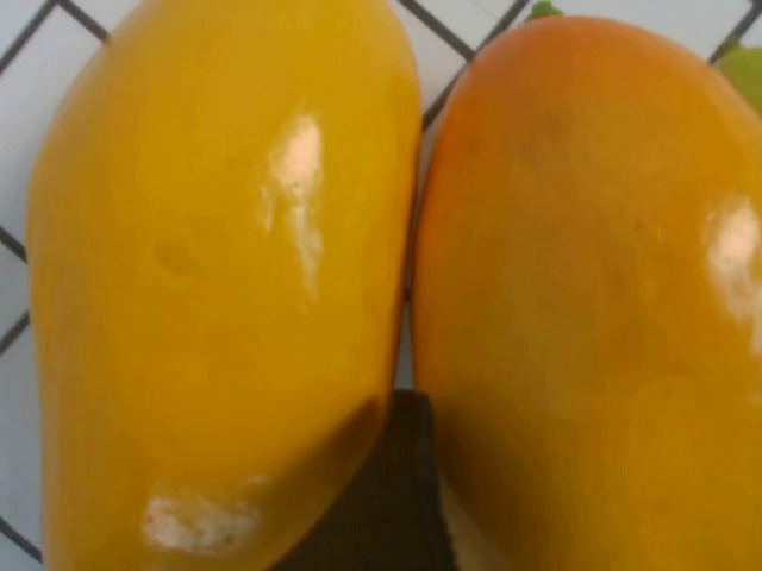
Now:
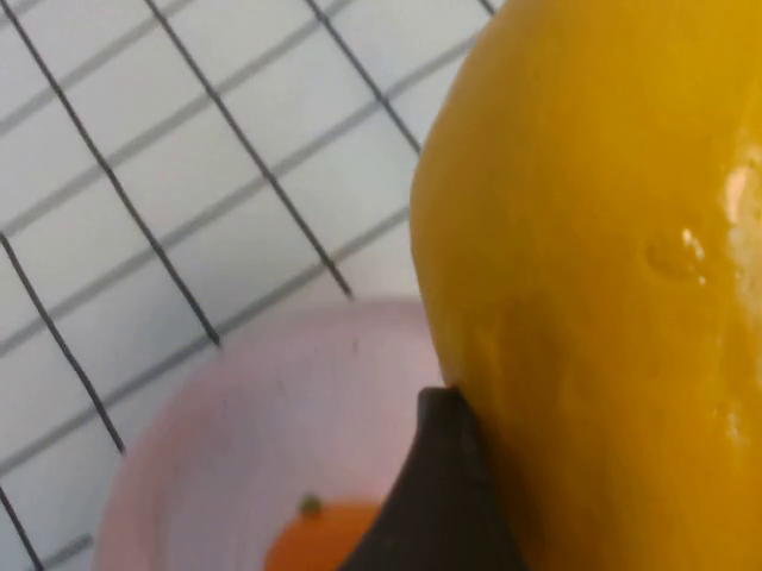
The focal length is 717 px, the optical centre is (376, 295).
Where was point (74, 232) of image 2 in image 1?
out of view
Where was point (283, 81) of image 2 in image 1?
out of view
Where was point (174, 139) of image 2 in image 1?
out of view
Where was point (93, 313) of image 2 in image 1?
out of view
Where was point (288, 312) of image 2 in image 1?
out of view
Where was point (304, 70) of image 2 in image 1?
out of view
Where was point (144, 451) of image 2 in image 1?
out of view
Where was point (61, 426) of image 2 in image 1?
out of view
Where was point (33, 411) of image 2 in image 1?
out of view
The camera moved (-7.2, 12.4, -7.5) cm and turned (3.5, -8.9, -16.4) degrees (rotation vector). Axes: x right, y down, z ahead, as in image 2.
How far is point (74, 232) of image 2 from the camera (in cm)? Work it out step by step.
Same point in image 1: out of view, so can't triangulate
Estimated depth: about 26.0 cm
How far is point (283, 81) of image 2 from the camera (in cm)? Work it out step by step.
Same point in image 1: out of view, so can't triangulate
Estimated depth: about 24.9 cm
